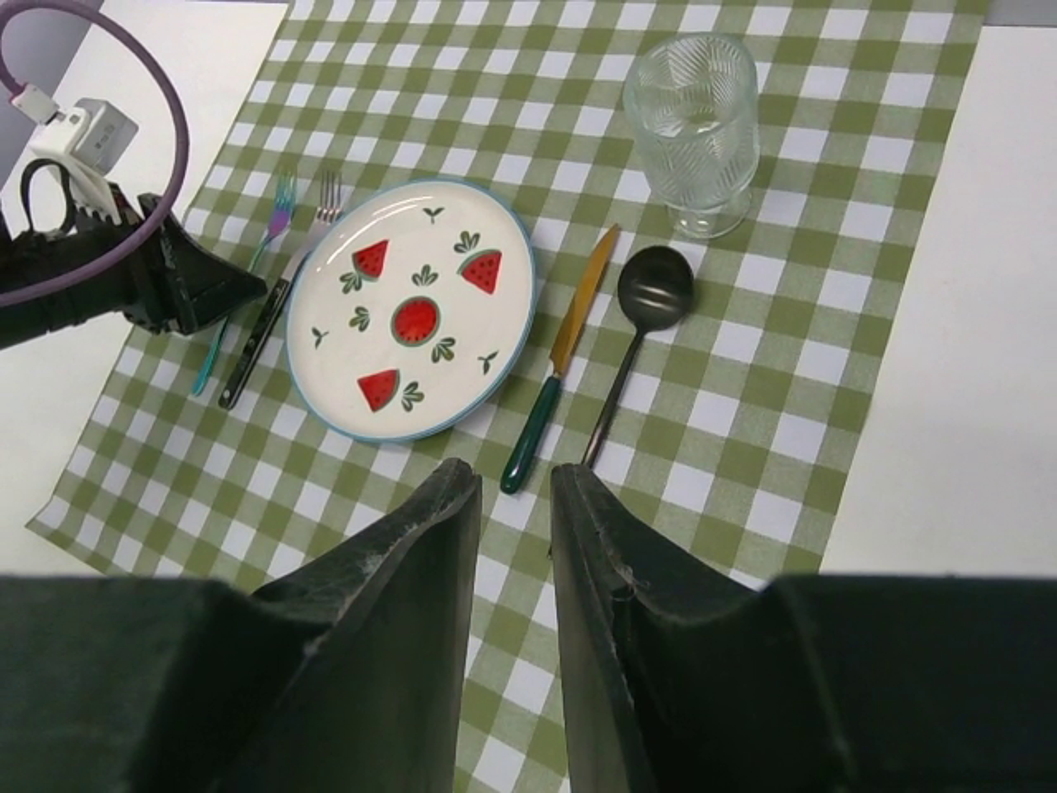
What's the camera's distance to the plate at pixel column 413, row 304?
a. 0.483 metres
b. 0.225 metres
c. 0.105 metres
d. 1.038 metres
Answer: a.
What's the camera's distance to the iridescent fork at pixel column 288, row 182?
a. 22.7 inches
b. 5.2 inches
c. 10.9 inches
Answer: a.
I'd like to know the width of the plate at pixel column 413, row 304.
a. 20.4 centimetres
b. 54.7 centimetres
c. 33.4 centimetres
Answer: a.
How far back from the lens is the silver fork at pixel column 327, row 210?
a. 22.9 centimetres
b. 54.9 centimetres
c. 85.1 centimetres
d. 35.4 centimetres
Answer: b.
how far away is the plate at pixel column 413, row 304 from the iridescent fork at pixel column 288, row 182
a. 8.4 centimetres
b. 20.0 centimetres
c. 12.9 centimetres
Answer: b.
